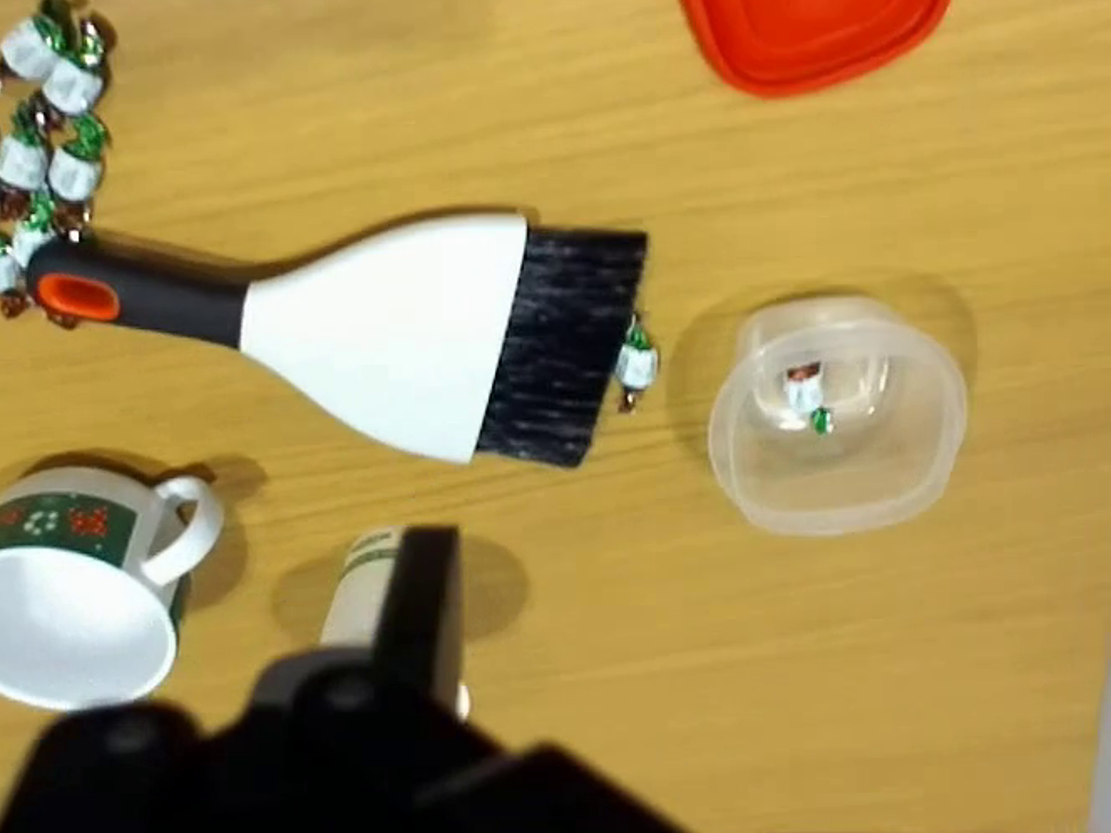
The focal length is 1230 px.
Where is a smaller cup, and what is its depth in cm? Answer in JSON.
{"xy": [61, 587], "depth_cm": 70.6}
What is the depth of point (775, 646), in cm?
78.9
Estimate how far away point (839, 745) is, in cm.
85.3
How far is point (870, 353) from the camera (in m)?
0.601
